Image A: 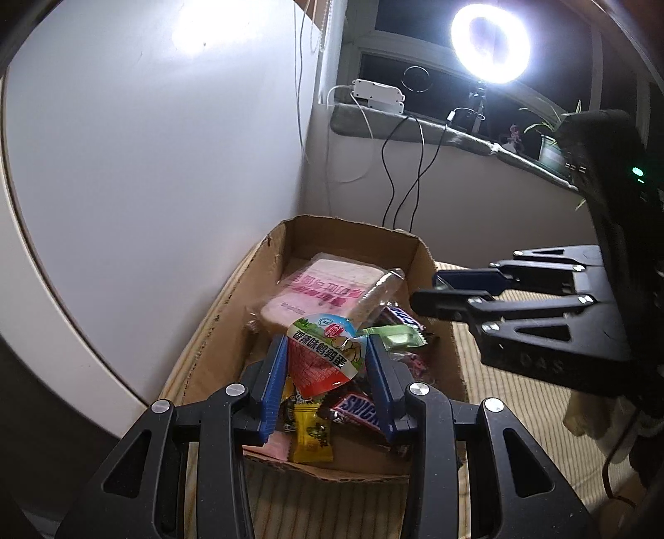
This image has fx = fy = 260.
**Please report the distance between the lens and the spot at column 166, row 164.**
151 millimetres.

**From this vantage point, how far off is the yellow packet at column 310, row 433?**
150 millimetres.

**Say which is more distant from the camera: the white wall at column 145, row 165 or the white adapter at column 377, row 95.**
The white adapter.

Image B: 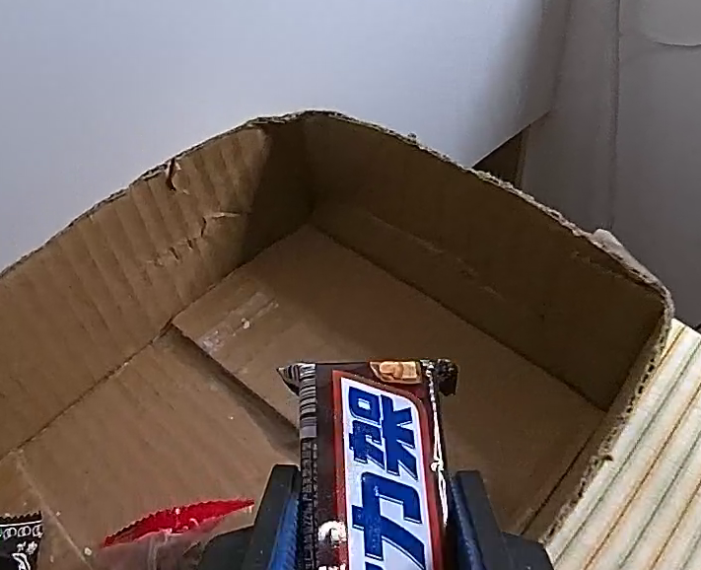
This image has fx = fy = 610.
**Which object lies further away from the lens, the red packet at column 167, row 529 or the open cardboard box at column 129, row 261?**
The open cardboard box.

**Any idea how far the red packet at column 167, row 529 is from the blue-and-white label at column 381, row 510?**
89 millimetres.

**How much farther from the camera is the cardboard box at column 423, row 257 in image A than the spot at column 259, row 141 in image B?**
41 millimetres.

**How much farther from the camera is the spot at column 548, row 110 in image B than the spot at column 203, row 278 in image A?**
326 millimetres.

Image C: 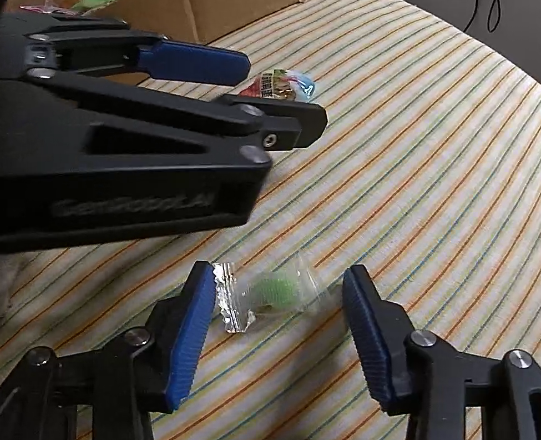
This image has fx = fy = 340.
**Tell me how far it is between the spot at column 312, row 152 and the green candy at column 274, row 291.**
67 millimetres.

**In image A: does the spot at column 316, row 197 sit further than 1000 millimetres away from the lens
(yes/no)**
No.

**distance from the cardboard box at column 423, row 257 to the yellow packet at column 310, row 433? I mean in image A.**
215 millimetres.

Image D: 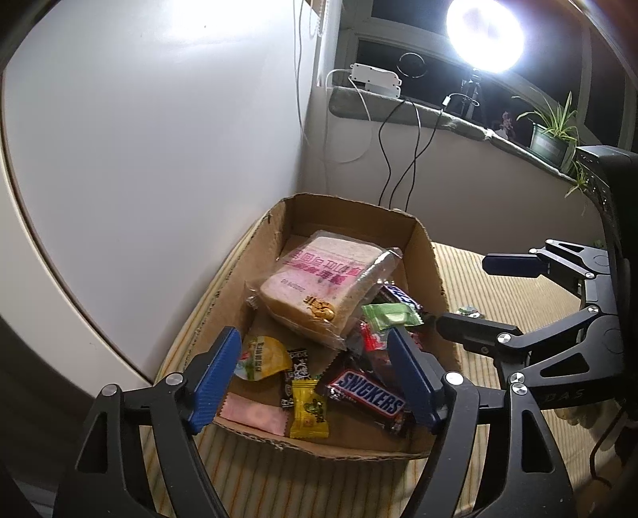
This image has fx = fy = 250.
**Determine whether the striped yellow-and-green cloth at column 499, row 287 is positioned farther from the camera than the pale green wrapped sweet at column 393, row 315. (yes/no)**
Yes.

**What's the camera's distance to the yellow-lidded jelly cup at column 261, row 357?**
171 millimetres.

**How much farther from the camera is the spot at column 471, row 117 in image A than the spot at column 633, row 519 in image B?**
374 millimetres.

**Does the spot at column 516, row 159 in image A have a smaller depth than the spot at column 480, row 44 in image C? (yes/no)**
No.

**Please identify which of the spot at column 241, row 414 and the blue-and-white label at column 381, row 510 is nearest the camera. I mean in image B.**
The blue-and-white label at column 381, row 510.

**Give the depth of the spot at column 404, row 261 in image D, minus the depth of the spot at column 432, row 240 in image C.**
171 millimetres.

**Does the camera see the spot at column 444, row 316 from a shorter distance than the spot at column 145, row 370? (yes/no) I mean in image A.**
Yes.

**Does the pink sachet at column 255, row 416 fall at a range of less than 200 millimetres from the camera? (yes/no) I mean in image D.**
Yes.

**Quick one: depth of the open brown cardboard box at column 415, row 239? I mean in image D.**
277 millimetres.

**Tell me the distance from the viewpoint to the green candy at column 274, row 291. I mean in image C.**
128 millimetres.

